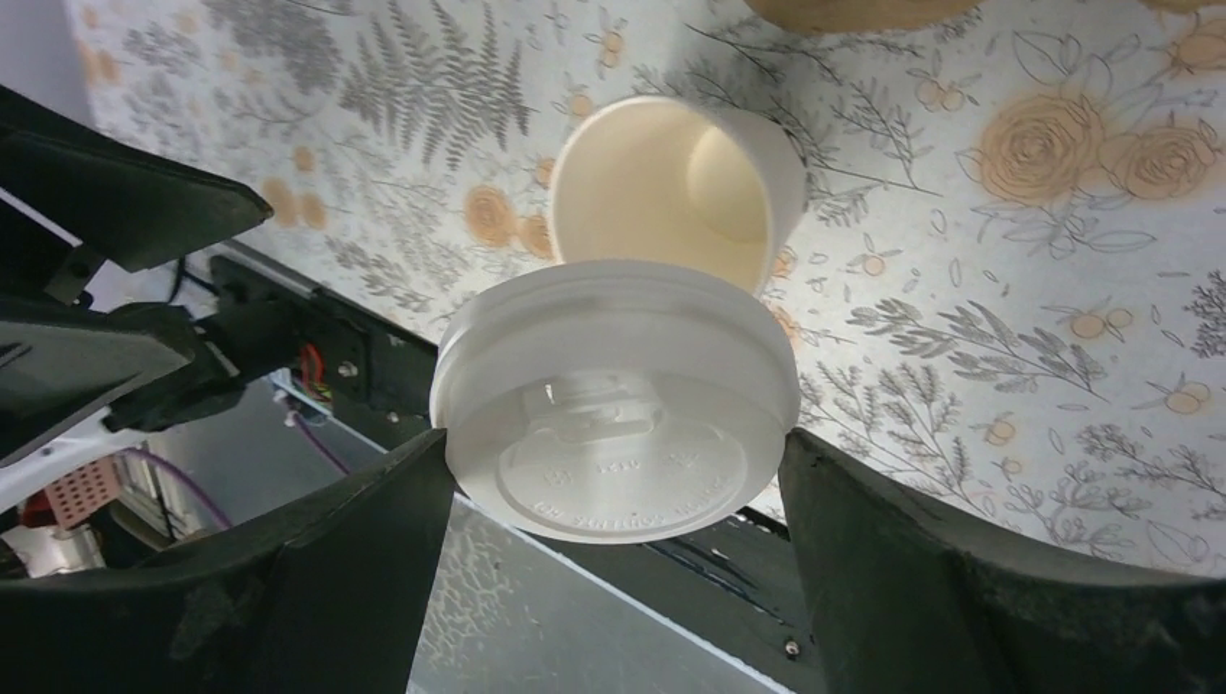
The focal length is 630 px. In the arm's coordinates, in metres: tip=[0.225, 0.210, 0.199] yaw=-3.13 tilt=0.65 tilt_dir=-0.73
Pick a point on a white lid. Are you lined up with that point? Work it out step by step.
White lid: pixel (615, 396)
Spot straight below the gripper: (615, 431)
Offset right in the image ≈ 0.011 m
Offset up in the image ≈ 0.023 m
Image right, in the arm's axes = (cos(yaw), sin(yaw)) = (cos(-3.13), sin(-3.13)) = (-1.000, -0.012)
Image up, in the arm's axes = (-sin(yaw), cos(yaw)) = (0.012, -1.000)
Move = offset right × image right + offset up × image up = 0.011 × (-1.000, -0.012) + 0.023 × (0.012, -1.000) = (-0.011, -0.023) m
Target = tip + move = (0.225, 0.210) + (-0.011, -0.023) = (0.214, 0.187) m
Distance to move = √((-0.011)² + (-0.023)²) = 0.025 m
Lined up (within 0.02 m)? 0.025 ≥ 0.02, so no
